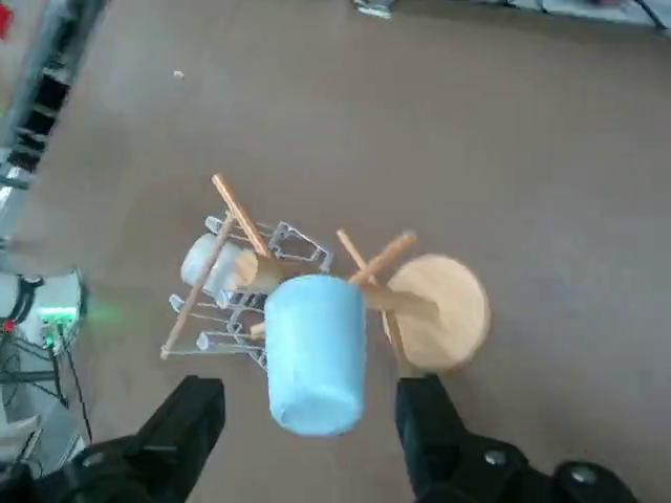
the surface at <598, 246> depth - 17.8 inches.
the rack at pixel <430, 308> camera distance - 20.3 inches.
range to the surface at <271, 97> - 32.3 inches.
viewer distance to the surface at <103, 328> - 40.8 inches.
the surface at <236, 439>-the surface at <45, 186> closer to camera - The surface at <236, 439>.
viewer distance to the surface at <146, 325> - 36.6 inches.
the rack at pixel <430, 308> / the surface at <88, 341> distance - 38.4 inches.
